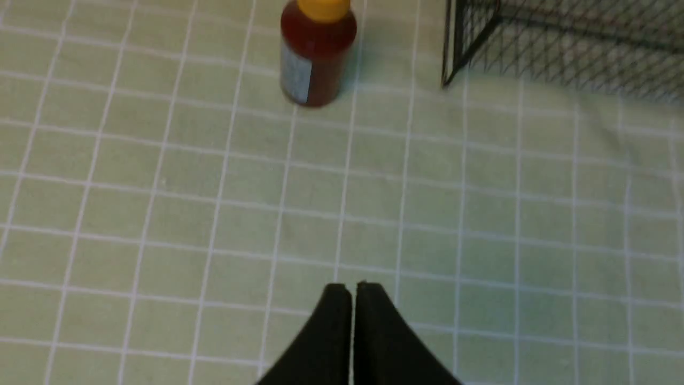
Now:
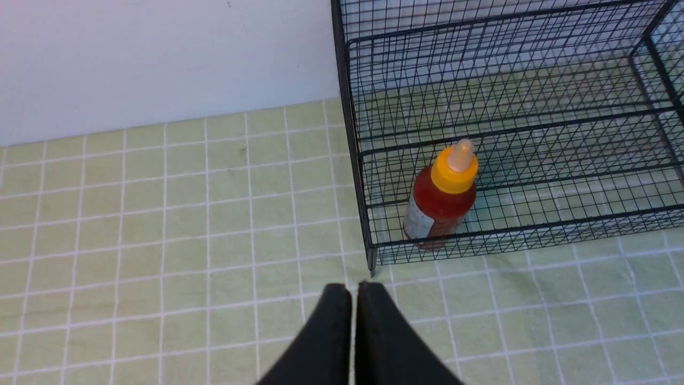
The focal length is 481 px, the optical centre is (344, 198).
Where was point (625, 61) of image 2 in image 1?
out of view
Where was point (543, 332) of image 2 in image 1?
[619, 194]
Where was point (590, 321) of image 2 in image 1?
[669, 196]
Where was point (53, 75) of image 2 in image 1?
out of view
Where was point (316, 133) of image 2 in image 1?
out of view
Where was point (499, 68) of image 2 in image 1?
out of view
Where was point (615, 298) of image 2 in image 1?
out of view
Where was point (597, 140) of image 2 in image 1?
out of view
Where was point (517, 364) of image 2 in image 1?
[583, 220]
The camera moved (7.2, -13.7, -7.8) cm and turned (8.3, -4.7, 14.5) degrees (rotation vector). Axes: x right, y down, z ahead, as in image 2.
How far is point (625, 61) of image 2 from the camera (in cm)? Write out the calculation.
In image 1: out of view, so can't triangulate
Depth by eye ≈ 58.9 cm
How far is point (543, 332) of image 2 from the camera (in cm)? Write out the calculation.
In image 1: (619, 194)
Lens distortion: small
Corrected for the turn = (619, 194) rotated by (-8.3, 4.7, -14.5) degrees = (672, 187)
Parallax in y = 187 - 332 = -145 px
Pixels from centre = 187 - 198 = -11 px
Depth = (focal length * move down - pixels from centre * move ahead) / parallax = (481 * (-13.7) - (-11) * (-7.8)) / (-145) = (-6589.7 - 85.8) / (-145) = -6675.5 / (-145) = 46.0 cm
